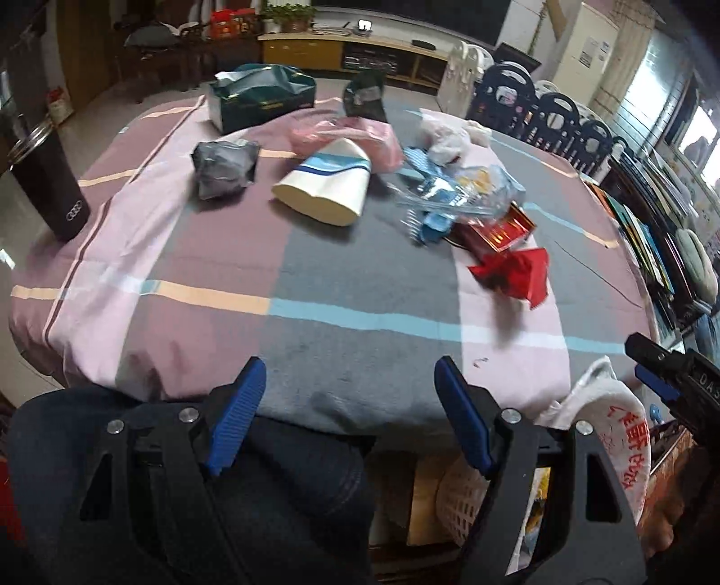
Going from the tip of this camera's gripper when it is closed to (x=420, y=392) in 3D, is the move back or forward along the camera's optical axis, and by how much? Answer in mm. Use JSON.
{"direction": "forward", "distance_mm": 49}

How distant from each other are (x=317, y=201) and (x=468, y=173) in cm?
16.8

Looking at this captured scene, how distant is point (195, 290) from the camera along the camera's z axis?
0.198 m

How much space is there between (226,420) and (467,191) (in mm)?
273

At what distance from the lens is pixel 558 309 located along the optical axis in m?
0.234

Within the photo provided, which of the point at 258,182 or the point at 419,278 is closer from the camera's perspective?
the point at 419,278

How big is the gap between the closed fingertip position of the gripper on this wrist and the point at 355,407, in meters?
0.060

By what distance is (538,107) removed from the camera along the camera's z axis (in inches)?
40.63

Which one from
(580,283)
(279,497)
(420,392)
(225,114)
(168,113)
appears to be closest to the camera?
(279,497)

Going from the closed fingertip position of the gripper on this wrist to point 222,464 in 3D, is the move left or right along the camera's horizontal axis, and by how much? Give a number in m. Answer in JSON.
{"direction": "left", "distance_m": 0.037}

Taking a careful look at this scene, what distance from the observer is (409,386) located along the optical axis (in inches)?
7.13

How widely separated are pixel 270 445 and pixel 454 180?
285mm

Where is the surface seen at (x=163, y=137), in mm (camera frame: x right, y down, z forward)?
(-296, -242, 319)

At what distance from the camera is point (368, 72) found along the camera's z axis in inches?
8.78

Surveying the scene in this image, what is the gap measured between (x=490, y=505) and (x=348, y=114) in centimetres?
33.2

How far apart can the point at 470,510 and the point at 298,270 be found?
1.080ft

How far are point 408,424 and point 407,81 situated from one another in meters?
2.387

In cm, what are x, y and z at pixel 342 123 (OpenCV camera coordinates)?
(-0.7, -18.2, 26.5)

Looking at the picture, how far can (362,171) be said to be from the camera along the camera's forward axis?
0.791 ft

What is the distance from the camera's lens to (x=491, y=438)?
0.065 meters

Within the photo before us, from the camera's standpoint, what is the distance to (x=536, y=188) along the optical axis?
0.359 metres

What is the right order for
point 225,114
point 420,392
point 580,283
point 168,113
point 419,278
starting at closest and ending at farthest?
point 420,392
point 419,278
point 580,283
point 225,114
point 168,113

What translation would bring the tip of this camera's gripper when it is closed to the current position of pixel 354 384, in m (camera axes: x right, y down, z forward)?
(0.004, 0.029, 0.047)

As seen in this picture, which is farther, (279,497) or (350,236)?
(350,236)

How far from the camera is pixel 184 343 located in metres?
0.173

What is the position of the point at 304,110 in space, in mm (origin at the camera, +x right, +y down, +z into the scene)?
(-65, -263, 342)
